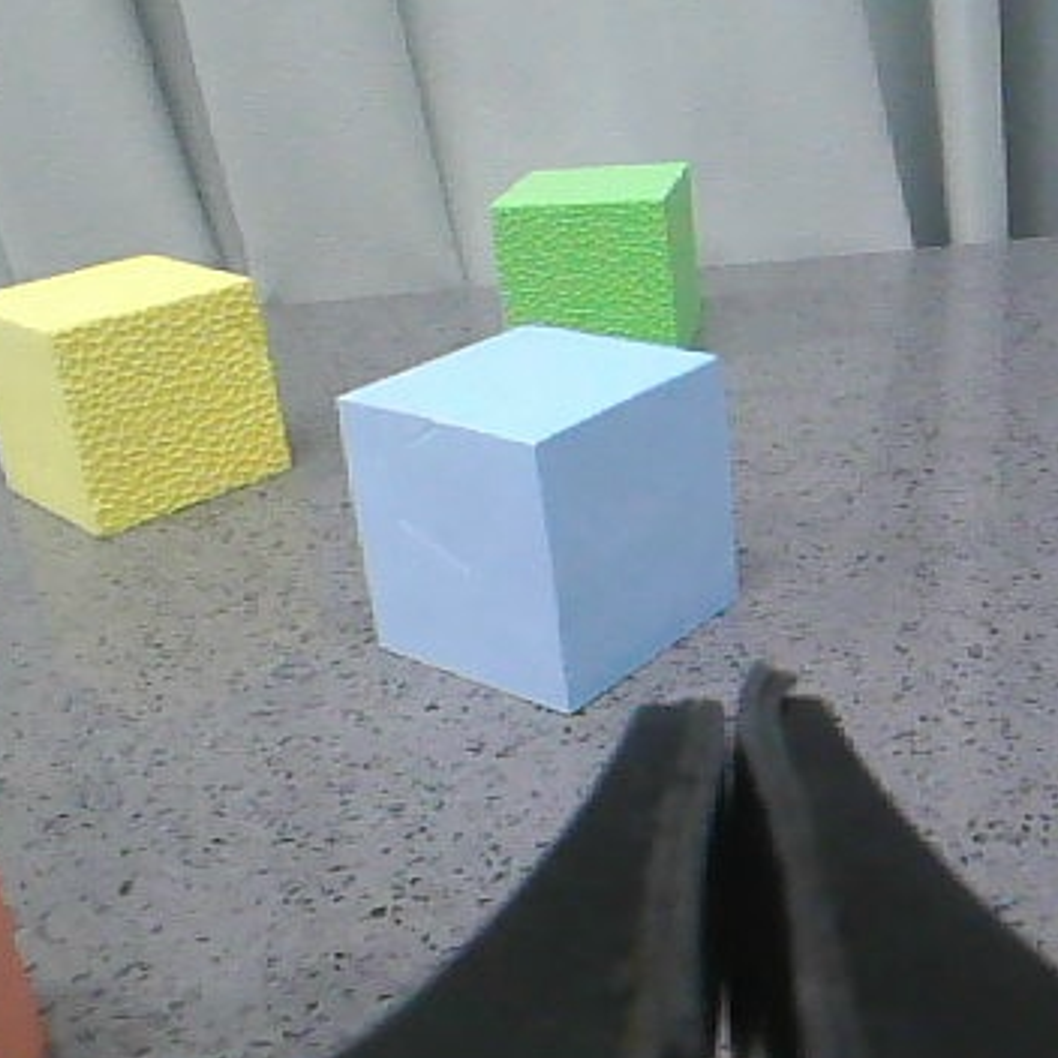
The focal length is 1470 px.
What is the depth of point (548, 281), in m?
0.50
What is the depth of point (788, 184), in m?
0.63
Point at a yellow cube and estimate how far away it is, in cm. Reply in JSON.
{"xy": [127, 383], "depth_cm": 40.4}
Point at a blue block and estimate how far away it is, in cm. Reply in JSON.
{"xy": [539, 473], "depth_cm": 28.3}
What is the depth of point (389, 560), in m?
0.32
